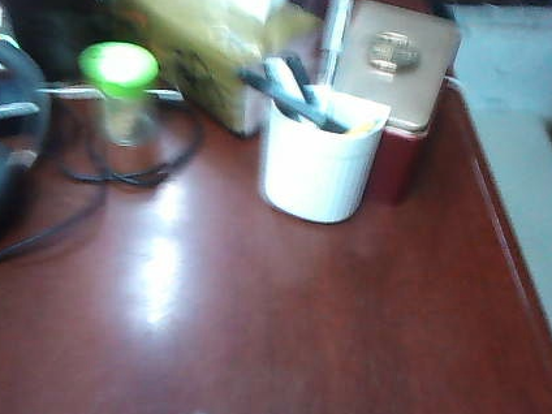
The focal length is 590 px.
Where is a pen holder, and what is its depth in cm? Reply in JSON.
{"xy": [313, 168], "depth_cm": 44.2}
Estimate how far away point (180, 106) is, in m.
0.57
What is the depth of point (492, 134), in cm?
160.0
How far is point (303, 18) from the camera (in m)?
0.52
